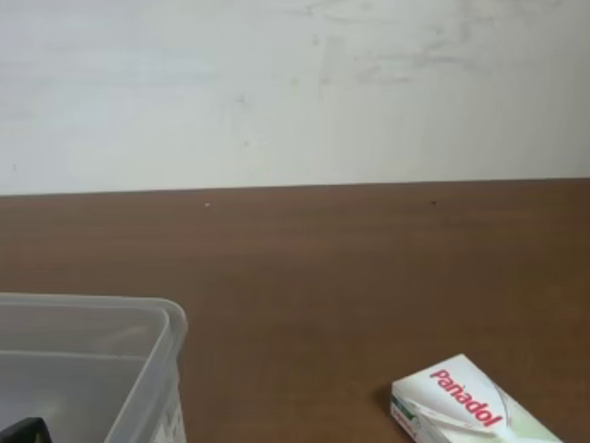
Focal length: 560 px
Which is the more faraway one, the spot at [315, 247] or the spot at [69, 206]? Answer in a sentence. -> Between the spot at [315, 247] and the spot at [69, 206], the greater distance from the camera belongs to the spot at [69, 206].
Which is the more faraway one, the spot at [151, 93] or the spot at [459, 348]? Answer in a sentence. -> Between the spot at [151, 93] and the spot at [459, 348], the greater distance from the camera belongs to the spot at [151, 93].
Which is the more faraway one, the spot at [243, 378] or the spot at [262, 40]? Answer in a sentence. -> Between the spot at [243, 378] and the spot at [262, 40], the greater distance from the camera belongs to the spot at [262, 40].
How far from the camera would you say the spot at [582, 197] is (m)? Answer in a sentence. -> From where the picture was taken, the spot at [582, 197] is about 0.564 m away.
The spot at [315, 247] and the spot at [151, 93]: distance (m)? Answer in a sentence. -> The estimated distance from the spot at [151, 93] to the spot at [315, 247] is 0.247 m.
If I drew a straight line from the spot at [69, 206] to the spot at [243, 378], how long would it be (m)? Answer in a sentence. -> The real-world distance between the spot at [69, 206] and the spot at [243, 378] is approximately 0.360 m.
